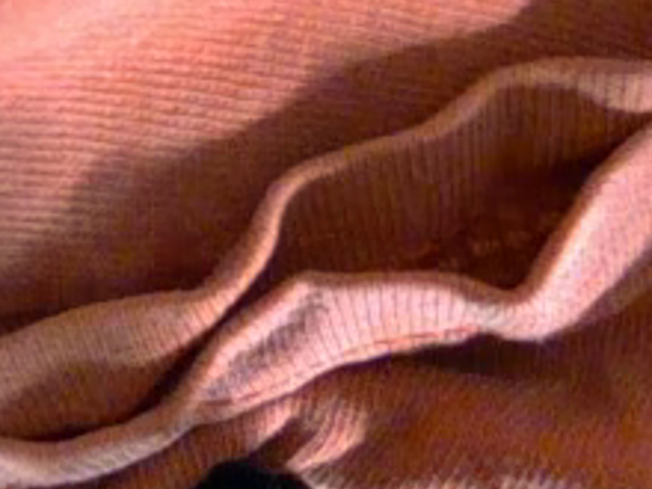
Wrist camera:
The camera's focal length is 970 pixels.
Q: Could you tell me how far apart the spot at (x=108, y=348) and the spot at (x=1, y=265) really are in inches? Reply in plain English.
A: The distance is about 0.5 in.
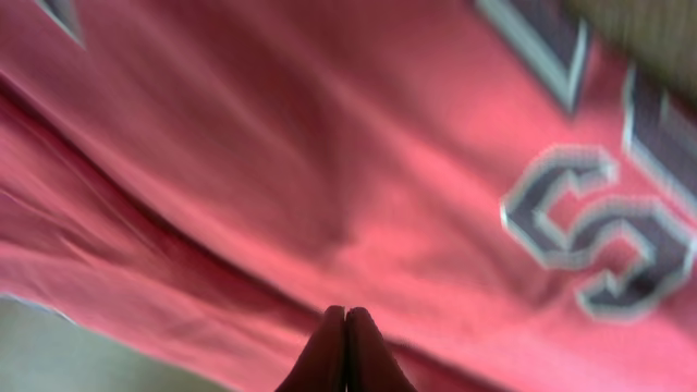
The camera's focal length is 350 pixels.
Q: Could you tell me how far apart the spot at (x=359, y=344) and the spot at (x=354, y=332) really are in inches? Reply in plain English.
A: The distance is about 0.2 in.
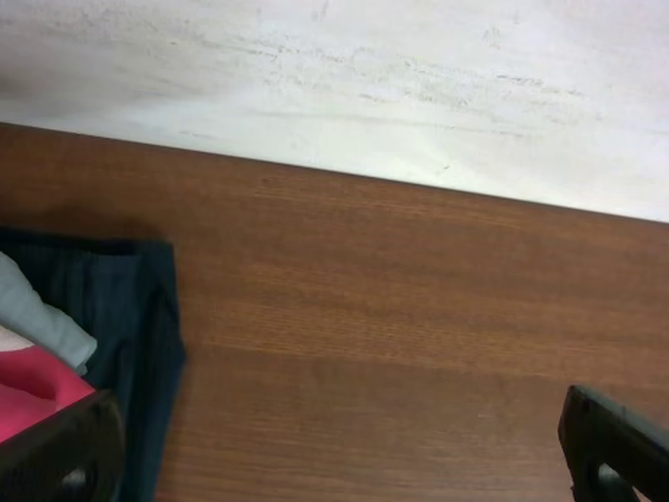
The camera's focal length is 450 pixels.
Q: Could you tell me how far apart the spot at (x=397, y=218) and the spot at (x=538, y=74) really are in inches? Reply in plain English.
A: The distance is about 6.4 in.
